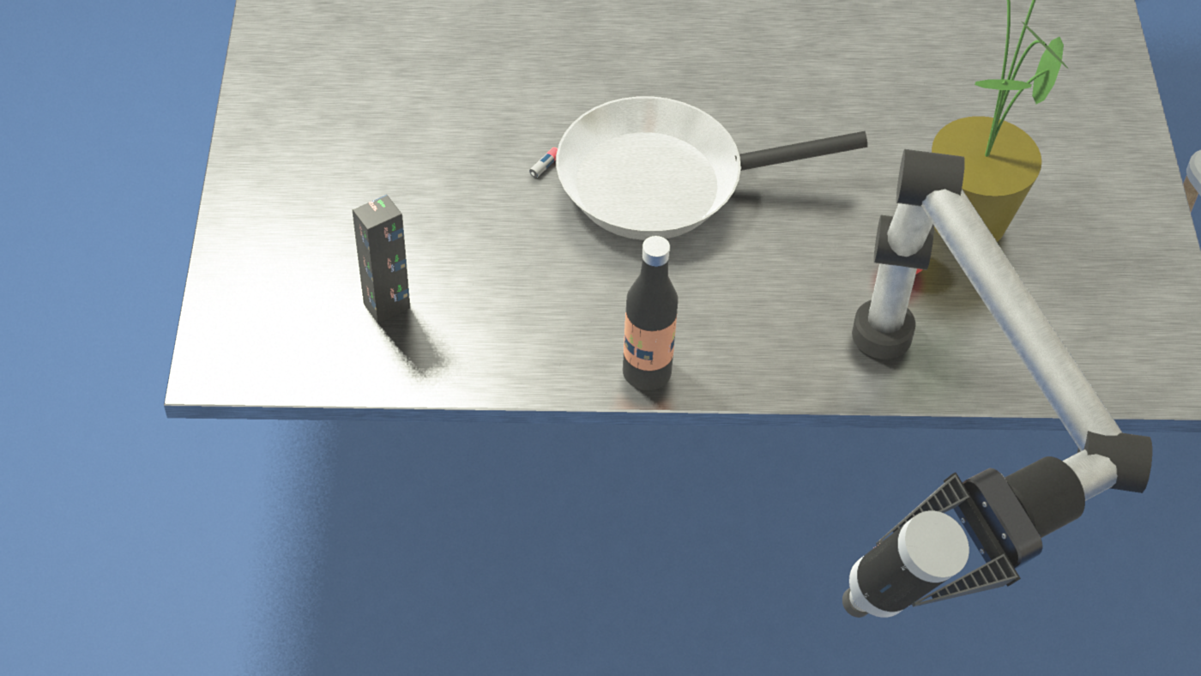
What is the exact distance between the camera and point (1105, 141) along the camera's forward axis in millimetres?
2523

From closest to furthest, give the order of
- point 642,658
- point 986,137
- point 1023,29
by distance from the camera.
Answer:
point 1023,29 < point 986,137 < point 642,658

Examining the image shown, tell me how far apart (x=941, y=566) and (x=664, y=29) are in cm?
121.5

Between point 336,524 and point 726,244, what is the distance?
94.9 cm

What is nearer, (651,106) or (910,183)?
(910,183)

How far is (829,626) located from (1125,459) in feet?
3.839

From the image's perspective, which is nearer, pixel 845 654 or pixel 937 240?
pixel 937 240

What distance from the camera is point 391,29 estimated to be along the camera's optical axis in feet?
8.612

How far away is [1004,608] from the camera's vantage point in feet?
9.653

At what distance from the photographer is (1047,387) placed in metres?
1.847

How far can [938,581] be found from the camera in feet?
5.350

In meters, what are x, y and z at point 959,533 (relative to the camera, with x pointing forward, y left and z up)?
(1.644, -0.317, -0.172)

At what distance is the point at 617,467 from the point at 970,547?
0.589m

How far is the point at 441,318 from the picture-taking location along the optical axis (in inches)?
90.80

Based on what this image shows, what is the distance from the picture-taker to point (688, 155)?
97.74 inches

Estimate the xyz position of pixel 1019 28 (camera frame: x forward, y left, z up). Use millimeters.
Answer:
(2658, -598, 442)

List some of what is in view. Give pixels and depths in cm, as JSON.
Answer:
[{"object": "bottle", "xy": [907, 565], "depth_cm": 163.0}, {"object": "pan", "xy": [662, 165], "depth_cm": 247.1}]

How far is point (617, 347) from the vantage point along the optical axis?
7.499ft
